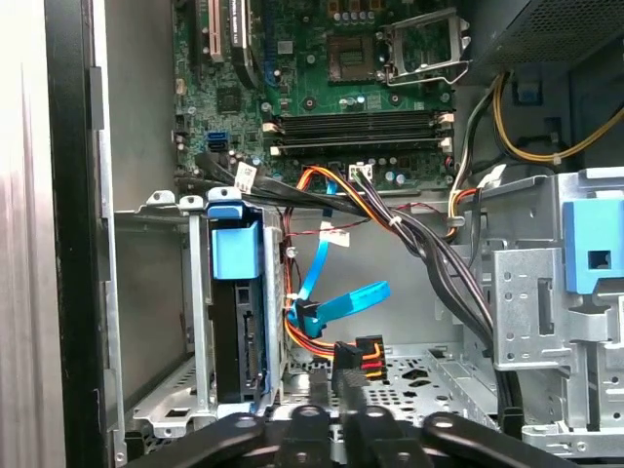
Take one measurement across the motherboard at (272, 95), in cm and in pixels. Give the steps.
Physical span ≈ 24.4 cm
Edge pixels: (175, 95), (452, 95)
Span in pixels = 452 - 175 = 277 px
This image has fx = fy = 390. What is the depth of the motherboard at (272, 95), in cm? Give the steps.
Distance from the camera = focal length · physical span / span in pixels = 390 · 24.4 / 277 = 34.4 cm
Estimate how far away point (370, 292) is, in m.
0.23
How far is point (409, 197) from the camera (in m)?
0.34
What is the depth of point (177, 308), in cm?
33.9
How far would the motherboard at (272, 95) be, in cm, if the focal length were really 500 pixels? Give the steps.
Distance from the camera = focal length · physical span / span in pixels = 500 · 24.4 / 277 = 44.0 cm
